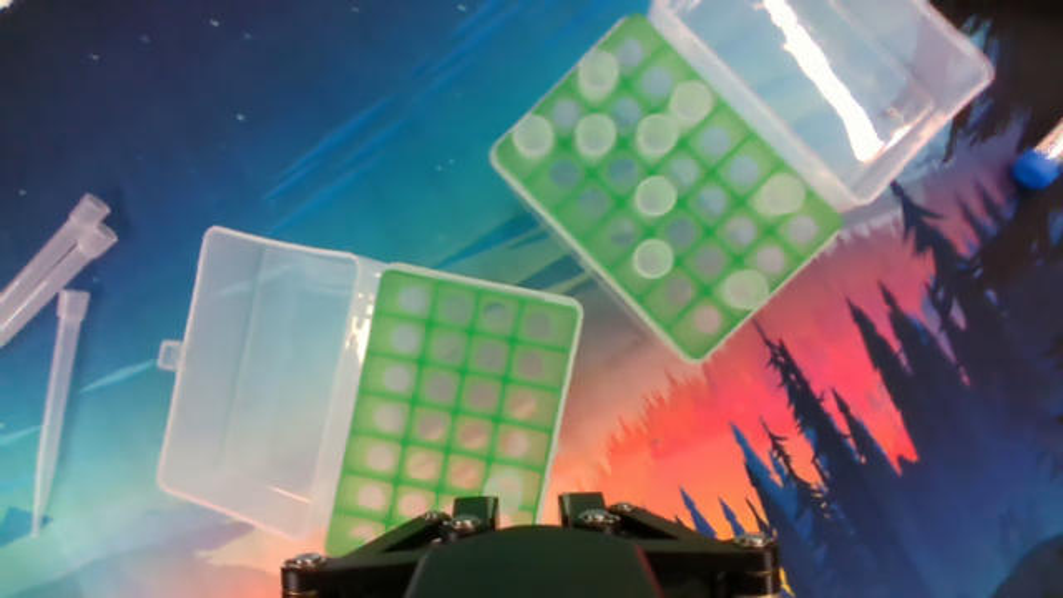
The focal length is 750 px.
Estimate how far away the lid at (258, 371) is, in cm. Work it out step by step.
Actual span ≈ 16.2 cm
Opposite edges: (229, 514), (285, 244)
Span in the image = √((285 - 229)² + (514 - 244)²) = 276 px
Distance = focal length × actual span / span in the image = 750 × 16.2 / 276 = 44.0 cm
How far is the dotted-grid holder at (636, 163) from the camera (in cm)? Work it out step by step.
Actual span ≈ 11.9 cm
Opposite edges: (560, 85), (769, 296)
Span in the image = √((769 - 560)² + (296 - 85)²) = 297 px
Distance = focal length × actual span / span in the image = 750 × 11.9 / 297 = 30.1 cm
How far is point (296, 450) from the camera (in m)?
0.446
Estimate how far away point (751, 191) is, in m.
0.304
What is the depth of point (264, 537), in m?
0.449
